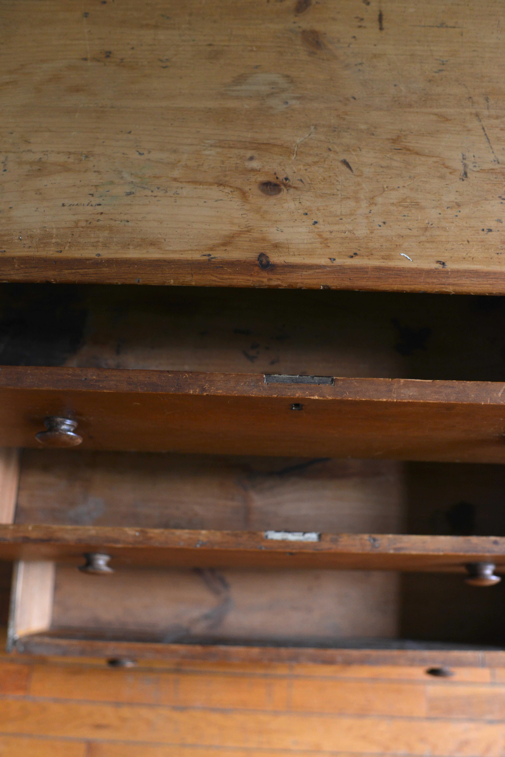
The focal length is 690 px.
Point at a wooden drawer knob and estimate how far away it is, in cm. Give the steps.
Location: (59, 433)
Edges: (38, 433), (82, 437)
Size in the image = √((82 − 38)² + (437 − 433)²) = 44 px
True size ≈ 4.4 cm
Distance from the camera = focal length × true size ÷ size in the image = 690 × 4.4 ÷ 44 = 69.0 cm
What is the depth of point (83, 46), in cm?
69.2
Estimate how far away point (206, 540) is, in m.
0.709
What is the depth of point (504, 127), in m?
0.670
